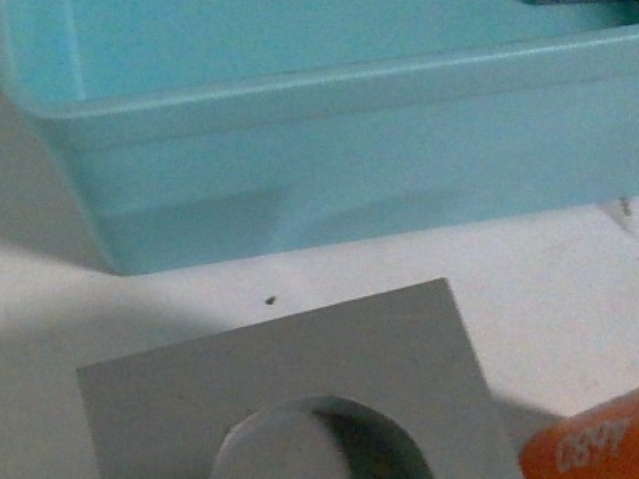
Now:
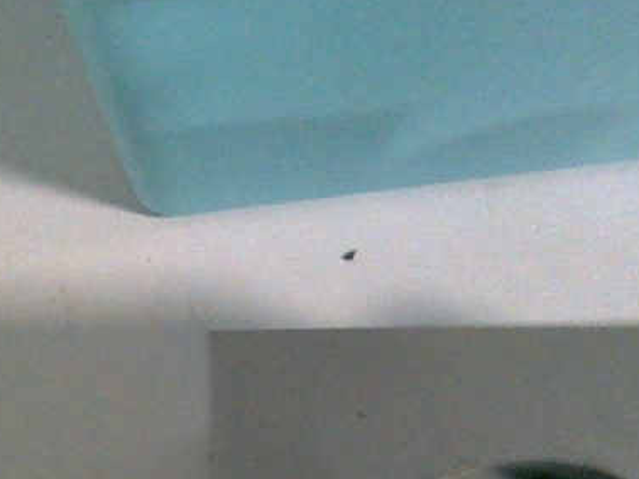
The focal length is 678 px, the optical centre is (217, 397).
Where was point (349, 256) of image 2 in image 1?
[270, 301]
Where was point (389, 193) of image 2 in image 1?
[302, 252]
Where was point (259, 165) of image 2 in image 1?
[195, 238]
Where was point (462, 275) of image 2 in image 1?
hidden
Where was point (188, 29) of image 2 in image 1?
[130, 163]
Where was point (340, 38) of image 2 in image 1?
[234, 161]
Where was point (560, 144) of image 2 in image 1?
[425, 212]
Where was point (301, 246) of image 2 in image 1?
[235, 294]
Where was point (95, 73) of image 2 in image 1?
[70, 187]
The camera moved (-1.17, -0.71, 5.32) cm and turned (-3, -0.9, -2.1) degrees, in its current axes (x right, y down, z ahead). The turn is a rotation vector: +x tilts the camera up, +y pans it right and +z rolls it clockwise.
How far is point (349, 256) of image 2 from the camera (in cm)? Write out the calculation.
Same point in image 1: (270, 301)
Lens distortion: small
Without the rotation = (270, 301) rotated by (3, 0.9, 2.1) degrees = (285, 267)
Parallax in x = 285 - 349 = -64 px
Pixels from centre = 285 - 217 = 68 px
Depth = (focal length · move right - pixels from centre · move ahead) / parallax = (678 · (-1.17) - 68 · 5.32) / (-64) = (-793.26 - 361.76) / (-64) = -1155.02 / (-64) = 18.0 cm
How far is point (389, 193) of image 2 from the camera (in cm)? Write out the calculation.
Same point in image 1: (302, 252)
Lens distortion: small
Without the rotation = (302, 252) rotated by (3, 0.9, 2.1) degrees = (320, 218)
Parallax in x = 320 - 389 = -69 px
Pixels from centre = 320 - 217 = 103 px
Depth = (focal length · move right - pixels from centre · move ahead) / parallax = (678 · (-1.17) - 103 · 5.32) / (-69) = (-793.26 - 547.96) / (-69) = -1341.22 / (-69) = 19.4 cm
